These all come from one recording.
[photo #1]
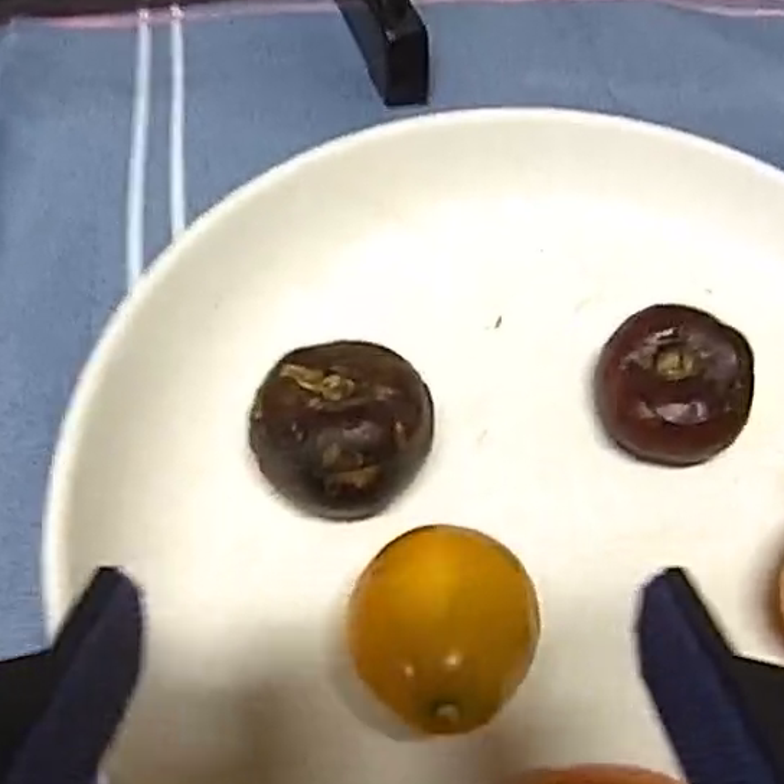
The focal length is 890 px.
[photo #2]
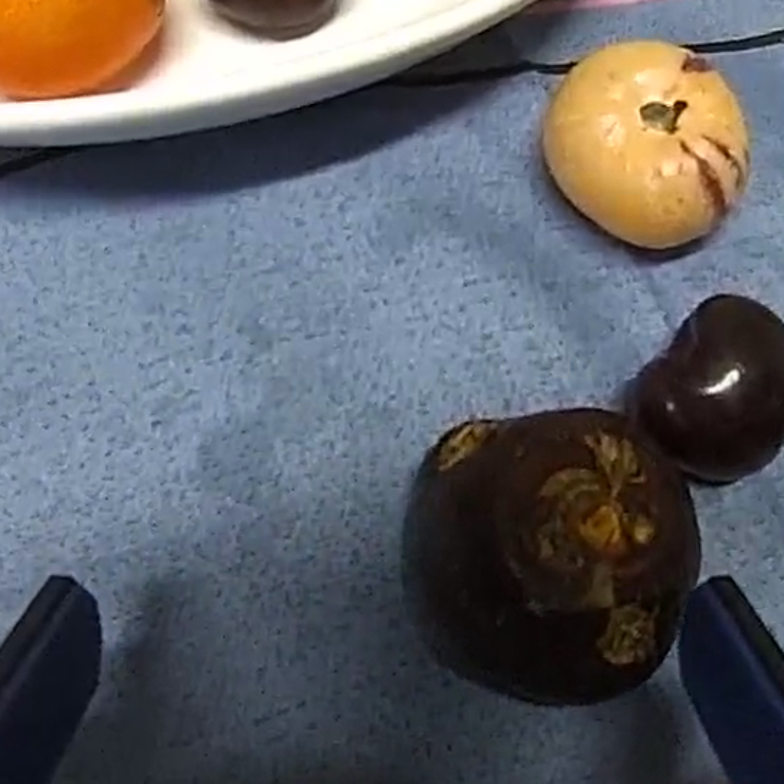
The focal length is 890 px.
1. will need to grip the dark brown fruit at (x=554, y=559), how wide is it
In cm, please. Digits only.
4.6
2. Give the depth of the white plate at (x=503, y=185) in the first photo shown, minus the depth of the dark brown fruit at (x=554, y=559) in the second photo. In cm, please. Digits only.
13.4
